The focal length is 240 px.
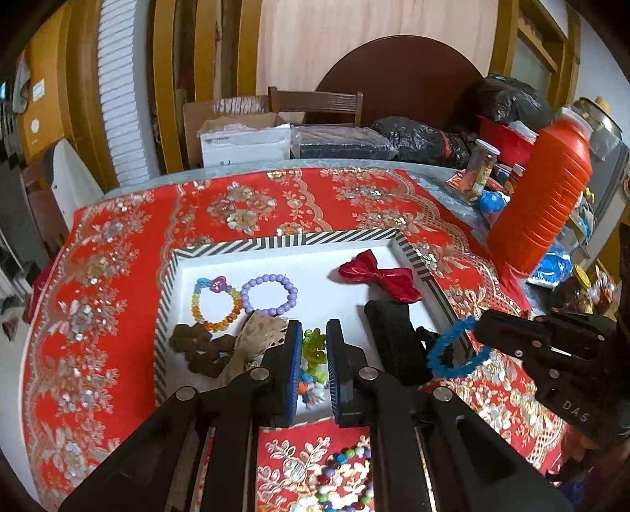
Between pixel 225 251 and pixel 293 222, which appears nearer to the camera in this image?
pixel 225 251

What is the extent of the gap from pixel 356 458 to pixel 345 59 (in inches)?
50.29

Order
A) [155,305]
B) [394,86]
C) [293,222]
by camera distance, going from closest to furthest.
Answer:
1. [155,305]
2. [293,222]
3. [394,86]

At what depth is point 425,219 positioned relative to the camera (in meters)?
0.456

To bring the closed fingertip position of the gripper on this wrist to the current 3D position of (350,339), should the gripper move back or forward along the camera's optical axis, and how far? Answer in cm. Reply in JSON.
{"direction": "forward", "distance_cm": 13.1}

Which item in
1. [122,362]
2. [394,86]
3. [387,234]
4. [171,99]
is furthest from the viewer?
[394,86]

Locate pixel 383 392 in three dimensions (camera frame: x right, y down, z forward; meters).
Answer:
(0.022, 0.041, 0.068)

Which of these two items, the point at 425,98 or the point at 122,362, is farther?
the point at 425,98

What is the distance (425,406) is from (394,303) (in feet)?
0.694

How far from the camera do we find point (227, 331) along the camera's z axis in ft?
0.821

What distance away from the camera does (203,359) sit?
20.6cm

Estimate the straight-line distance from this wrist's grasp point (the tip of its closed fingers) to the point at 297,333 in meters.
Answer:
0.024

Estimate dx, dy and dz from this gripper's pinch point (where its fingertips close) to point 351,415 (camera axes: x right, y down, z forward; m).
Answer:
(0.012, 0.013, -0.066)

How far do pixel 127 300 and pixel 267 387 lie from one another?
11.97 inches

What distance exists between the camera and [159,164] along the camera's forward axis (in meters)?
0.977

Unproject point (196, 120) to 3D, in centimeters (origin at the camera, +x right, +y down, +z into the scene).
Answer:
(-47.0, -57.0, 75.0)

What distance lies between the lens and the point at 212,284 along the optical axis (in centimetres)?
28.3

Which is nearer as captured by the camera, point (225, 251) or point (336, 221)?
point (225, 251)

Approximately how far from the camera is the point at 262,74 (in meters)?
0.806

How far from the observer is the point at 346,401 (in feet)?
0.227

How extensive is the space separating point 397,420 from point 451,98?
4.943ft

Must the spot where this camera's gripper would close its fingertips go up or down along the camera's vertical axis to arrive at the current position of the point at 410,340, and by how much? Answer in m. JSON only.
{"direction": "down", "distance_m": 0.044}

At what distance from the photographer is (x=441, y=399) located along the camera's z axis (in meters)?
0.061

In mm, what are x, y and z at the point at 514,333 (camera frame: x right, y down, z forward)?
(127, 44, 111)

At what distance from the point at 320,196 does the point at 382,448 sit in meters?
0.459

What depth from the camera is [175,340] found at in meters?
0.198

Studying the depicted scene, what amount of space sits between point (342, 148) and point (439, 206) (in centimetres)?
32.5
